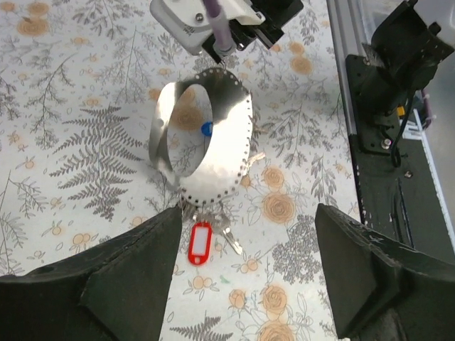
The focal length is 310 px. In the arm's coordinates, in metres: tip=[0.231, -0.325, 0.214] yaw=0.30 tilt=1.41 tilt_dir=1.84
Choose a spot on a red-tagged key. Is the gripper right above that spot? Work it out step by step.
Red-tagged key: pixel (199, 246)
Spot straight below the gripper: (217, 287)
Offset right in the picture ≈ -0.023 m
Offset up in the picture ≈ 0.041 m
Picture right, in the arm's axes = (cos(yaw), sin(yaw)) = (cos(0.30), sin(0.30)) = (0.955, 0.296)
Picture up, in the arm's axes = (-sin(yaw), cos(yaw)) = (-0.296, 0.955)
Move = offset right × picture right + offset up × picture up = -0.023 × (0.955, 0.296) + 0.041 × (-0.296, 0.955) = (-0.034, 0.032) m
Goal = tip + move = (0.231, -0.325) + (-0.034, 0.032) = (0.197, -0.293) m
Length of the move = √((-0.034)² + 0.032²) = 0.047 m
Lined up (within 0.02 m)? 0.047 ≥ 0.02, so no
